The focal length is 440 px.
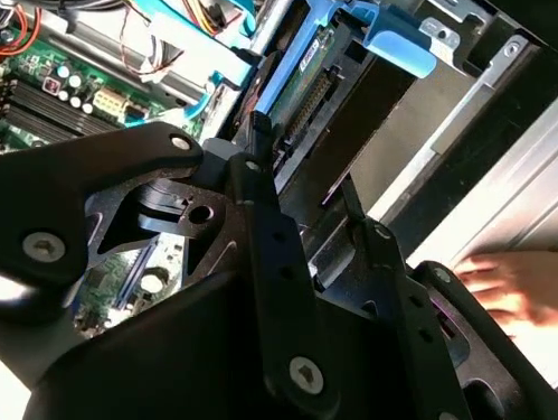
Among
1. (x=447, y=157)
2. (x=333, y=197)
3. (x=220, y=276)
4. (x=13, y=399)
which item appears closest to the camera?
(x=13, y=399)

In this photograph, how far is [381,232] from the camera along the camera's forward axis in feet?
0.426

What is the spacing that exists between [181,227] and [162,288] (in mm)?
318

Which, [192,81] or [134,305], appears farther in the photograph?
[134,305]

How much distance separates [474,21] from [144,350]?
157mm

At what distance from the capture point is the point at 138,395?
0.059 metres

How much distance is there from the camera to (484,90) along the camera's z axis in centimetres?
16.7

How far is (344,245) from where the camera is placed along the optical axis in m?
0.130

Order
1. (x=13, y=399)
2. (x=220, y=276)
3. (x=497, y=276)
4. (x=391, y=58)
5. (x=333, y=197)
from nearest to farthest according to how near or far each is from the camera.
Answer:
(x=13, y=399) → (x=220, y=276) → (x=391, y=58) → (x=333, y=197) → (x=497, y=276)

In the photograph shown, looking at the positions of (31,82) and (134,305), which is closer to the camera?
(31,82)

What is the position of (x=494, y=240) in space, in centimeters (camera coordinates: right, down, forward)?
(20.2, 2.8, 42.2)

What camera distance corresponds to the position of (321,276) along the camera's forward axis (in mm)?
133

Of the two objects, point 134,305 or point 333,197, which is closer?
point 333,197

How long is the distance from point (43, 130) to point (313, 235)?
26.5 centimetres

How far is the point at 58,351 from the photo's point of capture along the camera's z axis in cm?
6.5

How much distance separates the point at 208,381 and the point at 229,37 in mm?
267

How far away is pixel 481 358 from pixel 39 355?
91mm

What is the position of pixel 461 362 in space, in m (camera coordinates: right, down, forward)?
(0.043, 0.036, 0.107)

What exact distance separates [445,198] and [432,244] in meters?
0.250

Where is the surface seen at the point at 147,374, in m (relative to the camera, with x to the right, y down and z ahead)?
(-0.018, 0.023, 0.062)

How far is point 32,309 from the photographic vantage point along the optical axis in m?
0.065

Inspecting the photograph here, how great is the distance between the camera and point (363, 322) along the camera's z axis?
93mm

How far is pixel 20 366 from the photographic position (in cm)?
6.1
